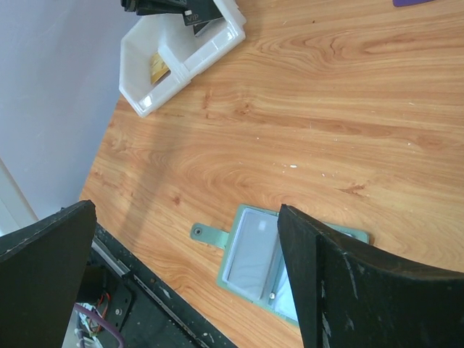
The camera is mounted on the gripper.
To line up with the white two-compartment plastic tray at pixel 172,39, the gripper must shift left.
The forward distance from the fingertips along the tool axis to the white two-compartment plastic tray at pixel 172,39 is 0.420m.
